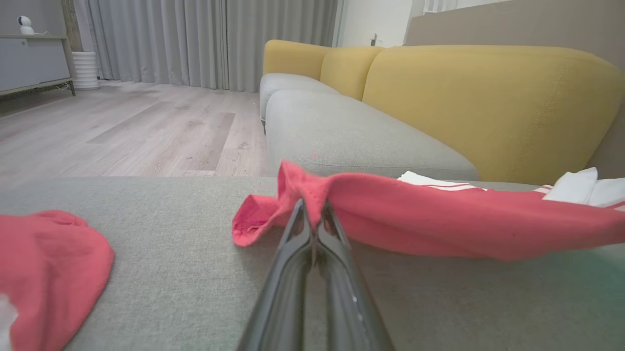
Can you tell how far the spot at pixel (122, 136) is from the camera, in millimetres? about 1380 mm
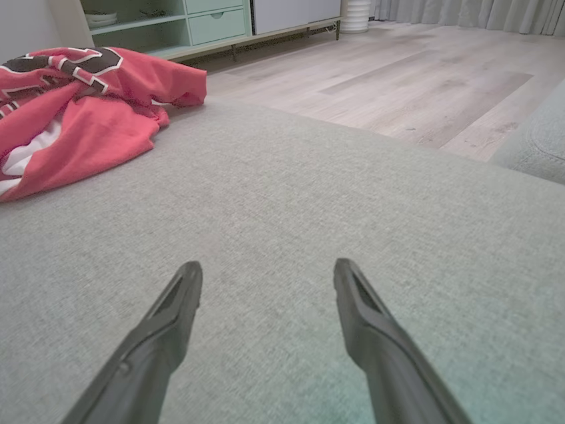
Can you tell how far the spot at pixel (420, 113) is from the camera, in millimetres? about 1400 mm
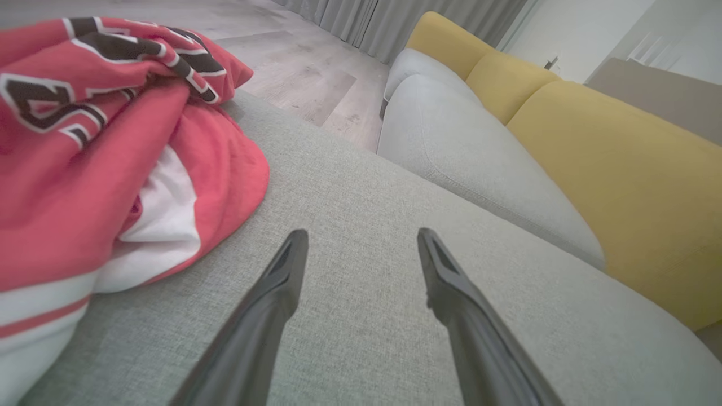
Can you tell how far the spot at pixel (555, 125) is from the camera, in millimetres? about 1125 mm
